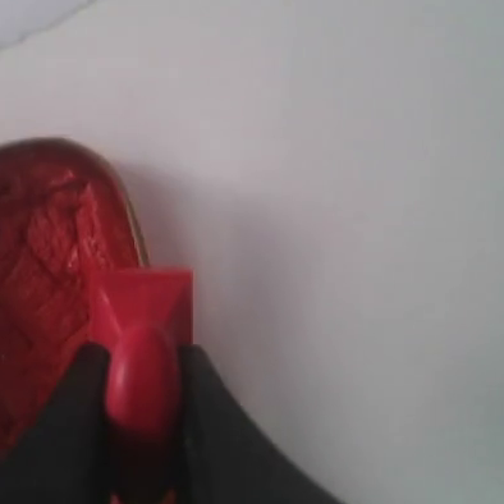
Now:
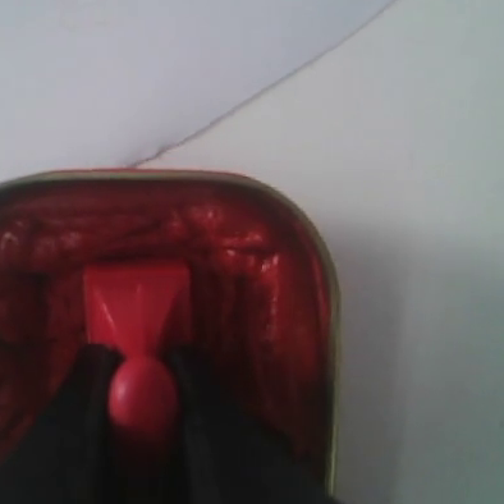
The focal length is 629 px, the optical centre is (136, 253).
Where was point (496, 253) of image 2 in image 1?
[278, 133]
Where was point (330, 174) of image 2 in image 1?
[162, 65]
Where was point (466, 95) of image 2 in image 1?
[265, 9]
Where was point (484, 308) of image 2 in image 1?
[265, 173]
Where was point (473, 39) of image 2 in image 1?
out of view
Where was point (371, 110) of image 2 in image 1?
[195, 16]
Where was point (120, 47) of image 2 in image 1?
out of view
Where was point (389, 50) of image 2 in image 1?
out of view
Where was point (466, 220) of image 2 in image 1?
[258, 107]
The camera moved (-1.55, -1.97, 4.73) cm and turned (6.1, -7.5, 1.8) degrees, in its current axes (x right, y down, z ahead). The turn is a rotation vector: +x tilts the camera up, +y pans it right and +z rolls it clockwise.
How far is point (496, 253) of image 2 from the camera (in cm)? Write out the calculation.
Match in image 1: (278, 133)
Lens distortion: small
With the camera's turn undone = (278, 133) rotated by (-6.1, 7.5, -1.8) degrees = (362, 192)
Disparity in x = 362 - 496 = -134 px
Pixels from centre = 362 - 136 = 226 px
Depth = (focal length * move right - pixels from centre * move ahead) / disparity = (629 * (-1.55) - 226 * 4.73) / (-134) = (-974.95 - 1068.98) / (-134) = -2043.93 / (-134) = 15.3 cm
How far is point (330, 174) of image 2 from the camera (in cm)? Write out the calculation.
Match in image 1: (162, 65)
Lens distortion: small
With the camera's turn undone = (162, 65) rotated by (-6.1, 7.5, -1.8) degrees = (239, 132)
Disparity in x = 239 - 330 = -91 px
Pixels from centre = 239 - 136 = 103 px
Depth = (focal length * move right - pixels from centre * move ahead) / disparity = (629 * (-1.55) - 103 * 4.73) / (-91) = (-974.95 - 487.19) / (-91) = -1462.14 / (-91) = 16.1 cm
